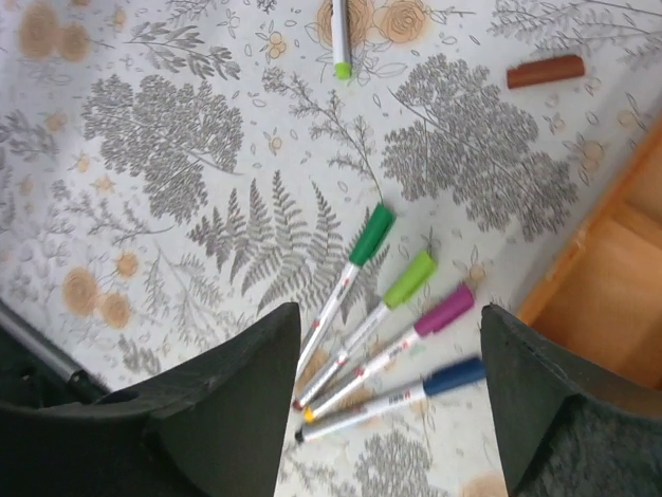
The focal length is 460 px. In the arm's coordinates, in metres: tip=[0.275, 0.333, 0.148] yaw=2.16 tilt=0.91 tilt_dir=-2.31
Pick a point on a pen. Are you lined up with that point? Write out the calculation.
Pen: pixel (458, 301)
Going straight down, the gripper lands at: (460, 285)
Gap right in the picture ≈ 0.000 m
Gap up in the picture ≈ -0.009 m
Picture right, in the arm's axes = (cos(yaw), sin(yaw)) = (cos(2.16), sin(2.16)) = (-0.556, 0.831)
Picture up, in the arm's axes = (-sin(yaw), cos(yaw)) = (-0.831, -0.556)
Move = gap right × picture right + gap up × picture up = 0.000 × (-0.556, 0.831) + (-0.009) × (-0.831, -0.556) = (0.007, 0.005) m
Goal = tip + move = (0.275, 0.333) + (0.007, 0.005) = (0.282, 0.338) m
Distance to move = √(0.007² + 0.005²) = 0.009 m
Lined up (within 0.02 m)? 0.009 < 0.02, so yes
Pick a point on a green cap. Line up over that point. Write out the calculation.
Green cap: pixel (423, 267)
Going straight down, the gripper lands at: (460, 285)
Gap right in the picture ≈ -0.022 m
Gap up in the picture ≈ 0.011 m
Picture right, in the arm's axes = (cos(yaw), sin(yaw)) = (cos(2.16), sin(2.16)) = (-0.556, 0.831)
Picture up, in the arm's axes = (-sin(yaw), cos(yaw)) = (-0.831, -0.556)
Move = gap right × picture right + gap up × picture up = -0.022 × (-0.556, 0.831) + 0.011 × (-0.831, -0.556) = (0.003, -0.024) m
Goal = tip + move = (0.275, 0.333) + (0.003, -0.024) = (0.278, 0.309) m
Distance to move = √(0.003² + (-0.024)²) = 0.024 m
Already lined up (within 0.02 m)? 0.024 ≥ 0.02, so no
